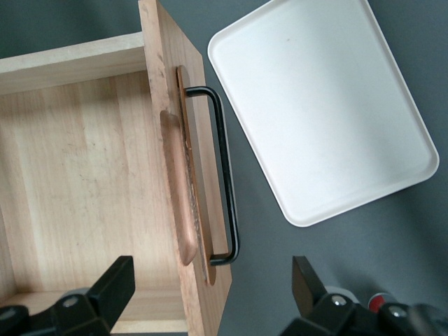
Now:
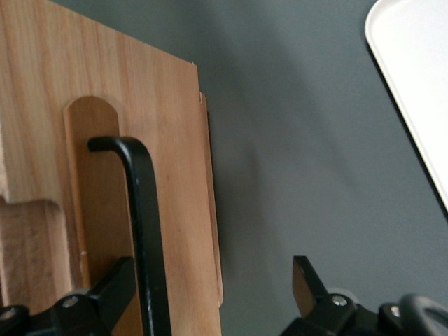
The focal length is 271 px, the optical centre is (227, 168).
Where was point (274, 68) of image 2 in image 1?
hidden
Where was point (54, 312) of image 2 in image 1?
on the gripper
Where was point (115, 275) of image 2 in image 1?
on the gripper
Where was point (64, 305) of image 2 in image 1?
on the gripper
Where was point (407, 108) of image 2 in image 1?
[234, 102]
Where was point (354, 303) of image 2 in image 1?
on the gripper
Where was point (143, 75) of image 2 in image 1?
[59, 79]
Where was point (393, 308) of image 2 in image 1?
on the gripper
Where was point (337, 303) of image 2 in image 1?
on the gripper
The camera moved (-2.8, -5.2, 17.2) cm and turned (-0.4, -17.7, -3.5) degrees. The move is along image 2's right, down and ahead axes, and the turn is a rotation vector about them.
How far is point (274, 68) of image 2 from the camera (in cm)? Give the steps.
In image 1: hidden, so can't triangulate
Estimated depth ≈ 36.0 cm
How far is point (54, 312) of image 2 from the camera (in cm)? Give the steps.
In image 1: it moves with the camera, so can't triangulate
Estimated depth ≈ 9.0 cm
